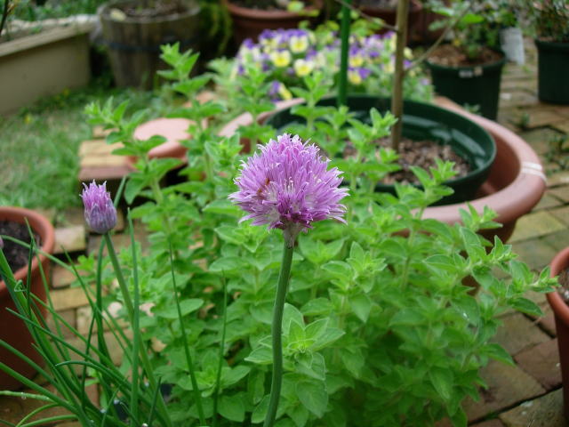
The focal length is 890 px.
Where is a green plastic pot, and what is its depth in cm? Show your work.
Location: (422, 130)
Opposite edges: (276, 112), (493, 158)
Size in the image = √((493 - 276)² + (158 - 112)²) = 222 px
Actual size ≈ 34.2 cm
Depth = focal length · actual size / size in the image = 890 · 34.2 / 222 = 137.1 cm
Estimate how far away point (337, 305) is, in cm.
93.9
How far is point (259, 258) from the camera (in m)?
0.936
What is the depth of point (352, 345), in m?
0.949
